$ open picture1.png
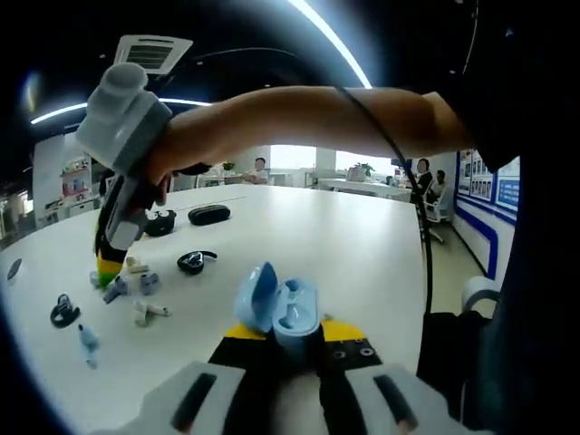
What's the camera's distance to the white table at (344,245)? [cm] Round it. ~27 cm
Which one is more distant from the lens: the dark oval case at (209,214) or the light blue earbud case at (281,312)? the dark oval case
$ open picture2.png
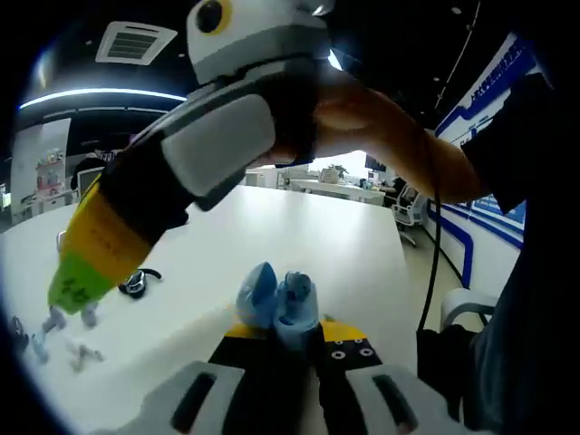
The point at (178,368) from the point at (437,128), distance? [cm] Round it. ~487 cm
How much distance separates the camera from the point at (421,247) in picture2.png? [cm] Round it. ~243 cm
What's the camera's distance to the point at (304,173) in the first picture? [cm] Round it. ~505 cm
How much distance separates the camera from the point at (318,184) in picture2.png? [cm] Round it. ~236 cm
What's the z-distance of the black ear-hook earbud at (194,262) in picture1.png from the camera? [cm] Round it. ~19 cm
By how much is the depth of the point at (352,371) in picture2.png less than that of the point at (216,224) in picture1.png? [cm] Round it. 29 cm
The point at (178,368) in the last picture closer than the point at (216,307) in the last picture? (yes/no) yes
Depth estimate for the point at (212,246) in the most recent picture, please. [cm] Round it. ~23 cm
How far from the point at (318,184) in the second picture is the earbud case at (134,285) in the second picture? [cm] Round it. ~236 cm
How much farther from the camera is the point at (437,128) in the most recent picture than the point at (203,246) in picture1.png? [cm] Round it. 265 cm
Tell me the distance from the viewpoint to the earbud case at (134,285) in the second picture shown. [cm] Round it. ~12 cm
